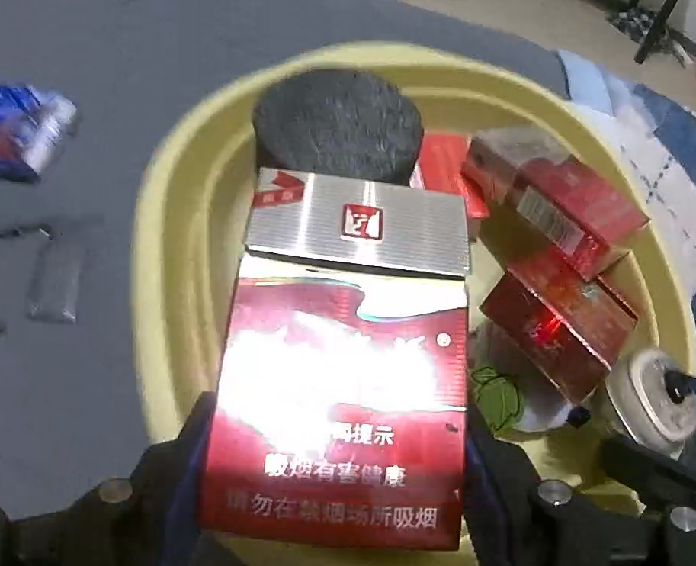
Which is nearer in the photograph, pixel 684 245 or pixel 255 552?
pixel 255 552

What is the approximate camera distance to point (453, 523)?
95mm

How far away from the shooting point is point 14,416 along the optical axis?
16.6 centimetres

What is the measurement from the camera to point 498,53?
0.329 m

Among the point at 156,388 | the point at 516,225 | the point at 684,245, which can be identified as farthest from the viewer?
the point at 684,245

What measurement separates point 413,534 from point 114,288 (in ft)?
0.567

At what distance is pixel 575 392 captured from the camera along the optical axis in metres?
0.163

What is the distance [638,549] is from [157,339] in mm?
156

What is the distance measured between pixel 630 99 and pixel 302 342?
0.378 m

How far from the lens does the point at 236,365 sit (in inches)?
4.20

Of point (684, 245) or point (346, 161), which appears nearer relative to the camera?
point (346, 161)

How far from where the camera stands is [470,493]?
9.5 centimetres

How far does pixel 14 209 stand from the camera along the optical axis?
0.207 meters

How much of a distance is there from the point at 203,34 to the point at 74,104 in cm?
10.5

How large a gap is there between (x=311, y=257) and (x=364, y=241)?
15mm

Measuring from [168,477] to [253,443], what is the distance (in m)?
0.022

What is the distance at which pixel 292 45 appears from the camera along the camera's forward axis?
29.4 cm

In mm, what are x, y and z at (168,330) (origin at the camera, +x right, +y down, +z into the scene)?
(-66, 17, 162)

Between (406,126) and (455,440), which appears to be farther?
(406,126)

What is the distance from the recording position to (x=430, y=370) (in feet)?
0.359

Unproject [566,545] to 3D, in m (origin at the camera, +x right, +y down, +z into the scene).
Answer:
(0.038, 0.045, 0.064)

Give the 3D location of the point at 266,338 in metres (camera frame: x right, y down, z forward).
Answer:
(-0.019, 0.013, 0.110)

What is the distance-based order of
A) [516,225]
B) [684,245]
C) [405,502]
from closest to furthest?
[405,502] < [516,225] < [684,245]
